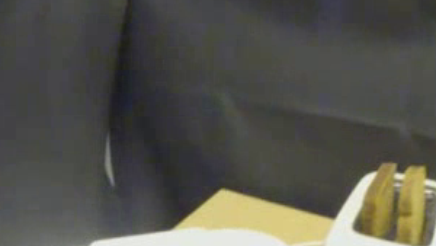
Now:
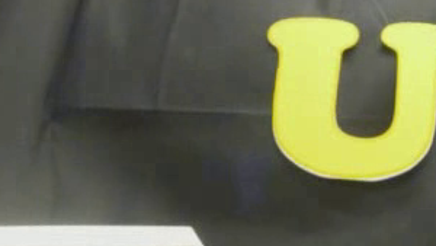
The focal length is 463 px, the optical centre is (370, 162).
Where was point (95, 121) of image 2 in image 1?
out of view
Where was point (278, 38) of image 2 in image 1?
out of view
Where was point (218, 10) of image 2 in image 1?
out of view
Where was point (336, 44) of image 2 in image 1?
out of view
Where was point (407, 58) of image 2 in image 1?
out of view
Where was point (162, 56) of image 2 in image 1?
out of view
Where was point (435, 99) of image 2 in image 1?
out of view
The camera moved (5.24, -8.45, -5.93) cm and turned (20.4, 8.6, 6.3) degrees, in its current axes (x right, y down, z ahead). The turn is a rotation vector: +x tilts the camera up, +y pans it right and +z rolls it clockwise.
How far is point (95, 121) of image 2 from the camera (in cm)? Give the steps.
Same point in image 1: out of view, so can't triangulate
Depth ≈ 88.7 cm
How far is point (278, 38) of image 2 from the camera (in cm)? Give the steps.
Same point in image 1: out of view, so can't triangulate
Depth ≈ 87.0 cm
